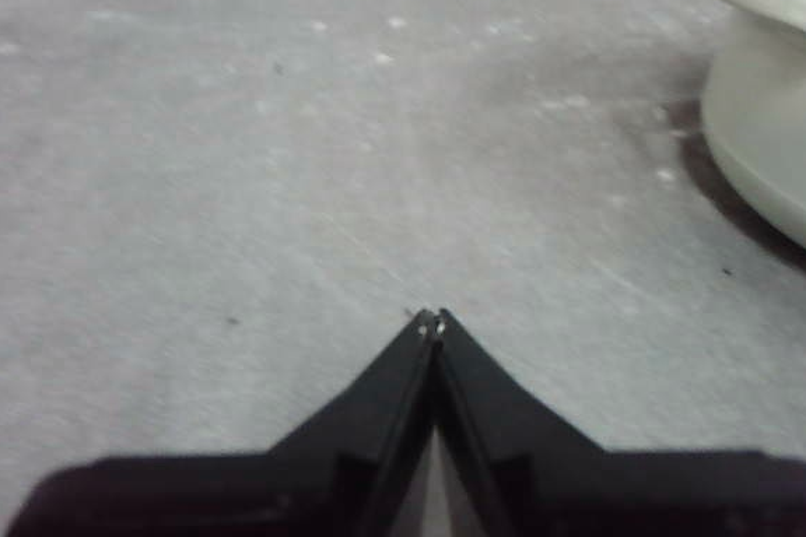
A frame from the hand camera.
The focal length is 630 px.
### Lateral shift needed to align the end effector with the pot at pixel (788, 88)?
right 14.4 cm

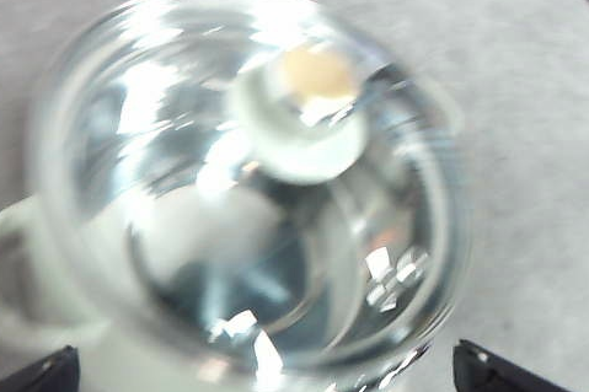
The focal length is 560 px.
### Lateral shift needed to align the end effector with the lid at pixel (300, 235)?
right 2.5 cm

